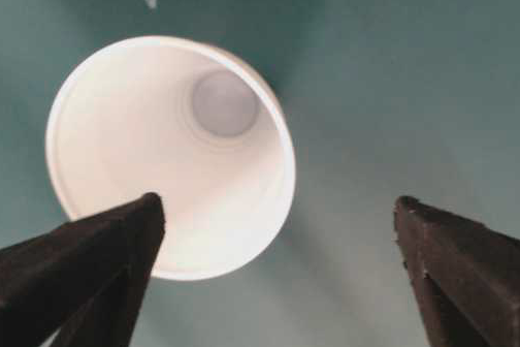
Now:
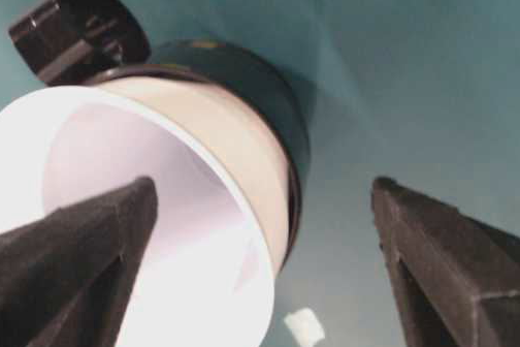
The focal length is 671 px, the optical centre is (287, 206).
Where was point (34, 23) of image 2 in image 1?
out of view
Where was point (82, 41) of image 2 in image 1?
out of view
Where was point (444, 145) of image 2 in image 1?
out of view
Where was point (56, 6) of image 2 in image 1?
out of view
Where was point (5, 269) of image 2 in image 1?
on the gripper
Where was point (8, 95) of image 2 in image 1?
out of view
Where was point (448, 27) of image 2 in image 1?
out of view
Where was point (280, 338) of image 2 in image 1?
out of view
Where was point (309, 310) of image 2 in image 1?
out of view
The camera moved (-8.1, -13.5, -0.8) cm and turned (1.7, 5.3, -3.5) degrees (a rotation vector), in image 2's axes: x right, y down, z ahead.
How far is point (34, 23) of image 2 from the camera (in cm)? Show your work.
Same point in image 1: out of view, so can't triangulate
Estimated depth ≈ 17.2 cm
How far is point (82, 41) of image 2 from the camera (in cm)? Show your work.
Same point in image 1: out of view, so can't triangulate
Estimated depth ≈ 17.4 cm
